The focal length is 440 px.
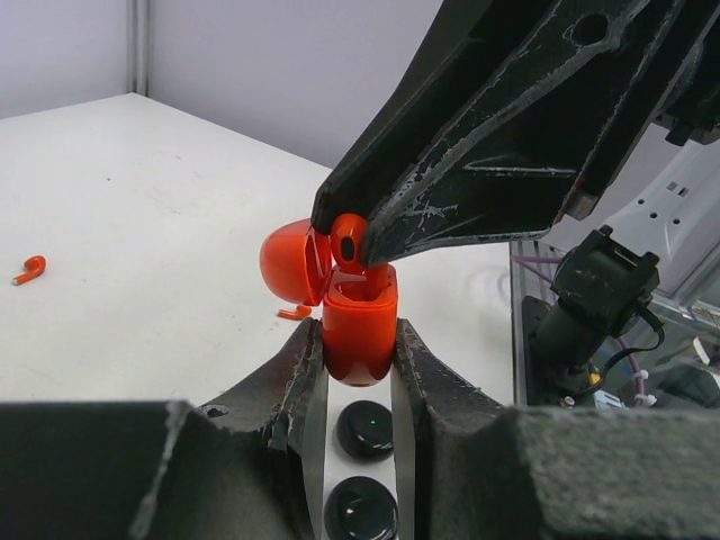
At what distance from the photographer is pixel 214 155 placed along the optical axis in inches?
25.98

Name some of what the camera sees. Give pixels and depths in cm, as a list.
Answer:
- little red charging case (360, 326): 11.4 cm

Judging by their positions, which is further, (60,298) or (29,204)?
(29,204)

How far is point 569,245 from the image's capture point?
0.752 m

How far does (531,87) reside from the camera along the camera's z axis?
0.362 feet

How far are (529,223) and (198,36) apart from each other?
77.9 centimetres

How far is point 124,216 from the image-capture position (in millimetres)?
476

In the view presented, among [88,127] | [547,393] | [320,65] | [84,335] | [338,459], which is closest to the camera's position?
[338,459]

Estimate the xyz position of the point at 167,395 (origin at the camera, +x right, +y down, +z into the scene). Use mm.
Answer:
(-141, 88, 321)

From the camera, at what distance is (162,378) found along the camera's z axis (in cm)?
33.0

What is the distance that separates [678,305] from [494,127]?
2.556 feet

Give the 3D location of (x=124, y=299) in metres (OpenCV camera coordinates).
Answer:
(-0.206, 0.022, 0.382)

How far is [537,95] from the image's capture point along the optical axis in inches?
4.37

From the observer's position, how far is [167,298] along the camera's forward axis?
0.398m

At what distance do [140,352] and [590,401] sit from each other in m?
0.428

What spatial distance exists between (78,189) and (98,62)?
13.51 inches

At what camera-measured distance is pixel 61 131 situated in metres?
0.587

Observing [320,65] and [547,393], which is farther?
[320,65]
